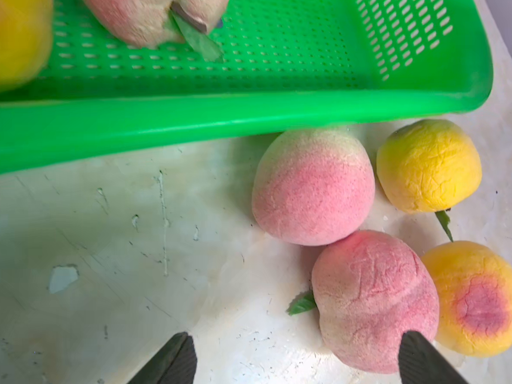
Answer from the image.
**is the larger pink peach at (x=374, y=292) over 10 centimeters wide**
No.

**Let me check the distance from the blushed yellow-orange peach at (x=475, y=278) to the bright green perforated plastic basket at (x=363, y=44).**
22.3 centimeters.

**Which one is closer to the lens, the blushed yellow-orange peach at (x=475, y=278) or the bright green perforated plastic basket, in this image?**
The blushed yellow-orange peach.

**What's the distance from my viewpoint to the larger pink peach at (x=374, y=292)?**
15.8 centimeters.

